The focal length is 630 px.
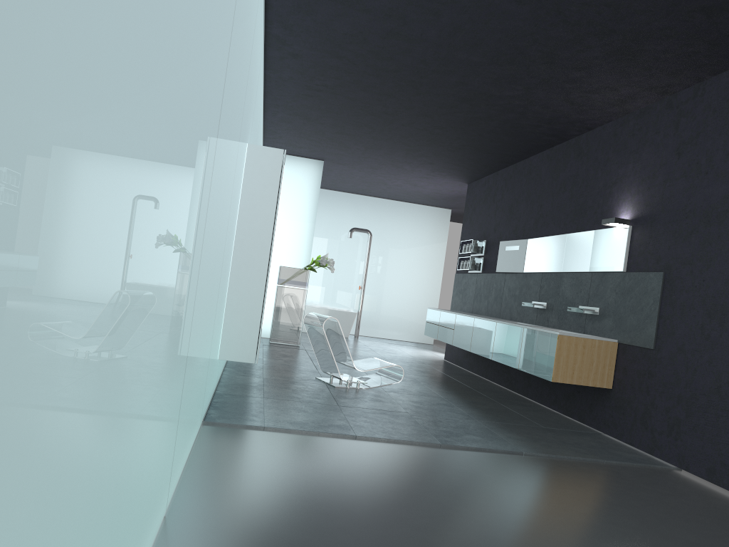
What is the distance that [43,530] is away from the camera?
1.12 metres

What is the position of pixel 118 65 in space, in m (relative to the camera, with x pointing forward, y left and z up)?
(1.19, 0.46, 0.42)

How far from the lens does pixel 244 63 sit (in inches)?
175

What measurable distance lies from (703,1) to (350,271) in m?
12.7

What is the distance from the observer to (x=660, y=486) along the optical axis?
5239 mm

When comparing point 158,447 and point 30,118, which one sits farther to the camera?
point 158,447

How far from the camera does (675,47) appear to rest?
5.65 meters

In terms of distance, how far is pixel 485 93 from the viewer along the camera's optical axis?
7574 millimetres

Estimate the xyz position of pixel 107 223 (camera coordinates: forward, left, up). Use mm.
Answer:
(1273, 518, 128)

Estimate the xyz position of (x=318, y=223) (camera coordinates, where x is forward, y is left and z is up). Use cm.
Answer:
(1686, 123, 169)

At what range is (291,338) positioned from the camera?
12.2 m

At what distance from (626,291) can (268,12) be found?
483cm

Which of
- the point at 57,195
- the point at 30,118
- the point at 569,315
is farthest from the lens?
the point at 569,315

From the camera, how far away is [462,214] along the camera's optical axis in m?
18.1

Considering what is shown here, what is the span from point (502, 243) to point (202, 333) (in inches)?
299

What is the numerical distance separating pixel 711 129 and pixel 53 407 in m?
6.57

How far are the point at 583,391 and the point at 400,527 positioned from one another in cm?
492

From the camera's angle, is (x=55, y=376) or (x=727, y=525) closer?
(x=55, y=376)

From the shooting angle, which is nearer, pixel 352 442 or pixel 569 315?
pixel 352 442

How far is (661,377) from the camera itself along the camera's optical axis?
6.33m

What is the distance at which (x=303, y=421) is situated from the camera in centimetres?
575

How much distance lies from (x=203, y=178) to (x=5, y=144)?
2193mm

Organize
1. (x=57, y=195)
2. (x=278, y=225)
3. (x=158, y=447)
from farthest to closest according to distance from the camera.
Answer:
(x=278, y=225), (x=158, y=447), (x=57, y=195)
